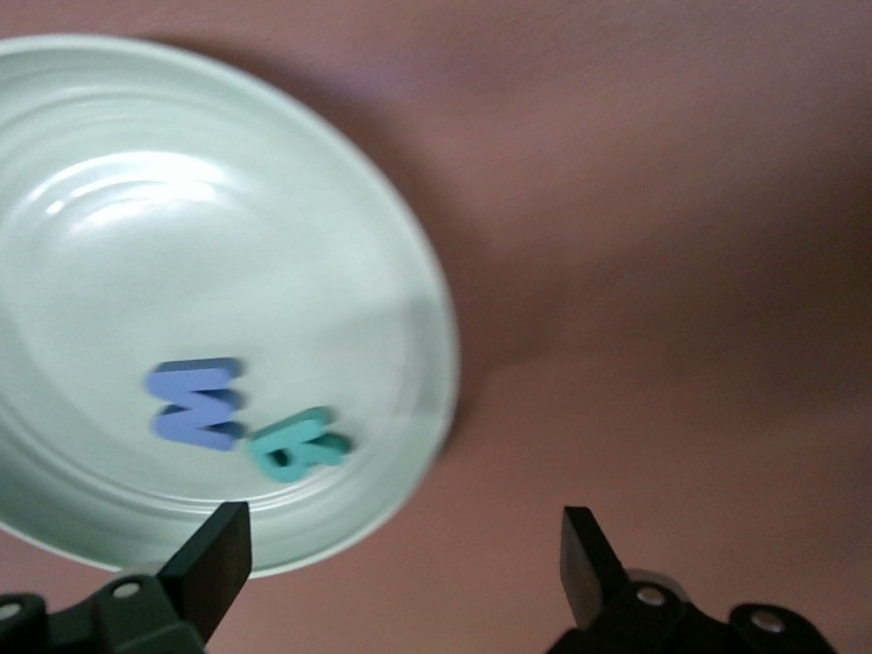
- Please say which way the mint green plate at (x=203, y=206) must be moved horizontally for it to be centred in this photo.
- right
- Does the teal letter measure less than 1.7 cm in width? True or false?
- false
- Is the teal letter down or up from the mint green plate at (x=203, y=206), going by the image?
- down
- State which way the teal letter must move sideways for it to be horizontally centred in the photo.
- right
